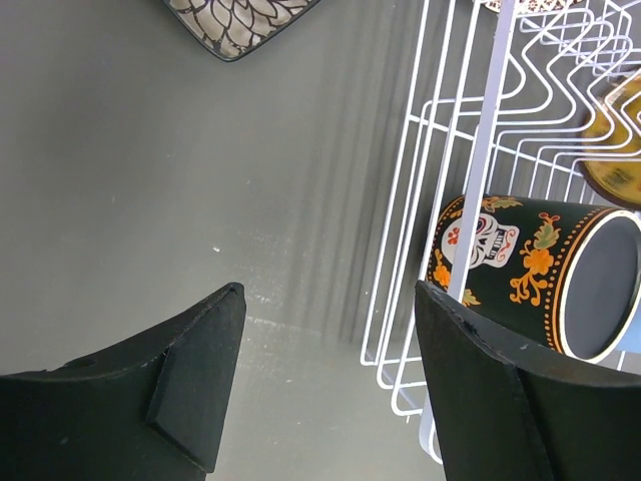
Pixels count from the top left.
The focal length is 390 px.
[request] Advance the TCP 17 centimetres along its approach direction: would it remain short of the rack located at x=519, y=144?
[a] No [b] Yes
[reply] b
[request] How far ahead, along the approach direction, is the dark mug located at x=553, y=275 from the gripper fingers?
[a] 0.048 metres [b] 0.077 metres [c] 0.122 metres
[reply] a
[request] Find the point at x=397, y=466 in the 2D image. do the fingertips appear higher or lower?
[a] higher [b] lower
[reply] a
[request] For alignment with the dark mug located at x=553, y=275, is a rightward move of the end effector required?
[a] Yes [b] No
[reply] a
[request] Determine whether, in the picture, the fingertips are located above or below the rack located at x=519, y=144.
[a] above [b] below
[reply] b
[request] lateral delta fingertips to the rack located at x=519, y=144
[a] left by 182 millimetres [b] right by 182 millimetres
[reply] b
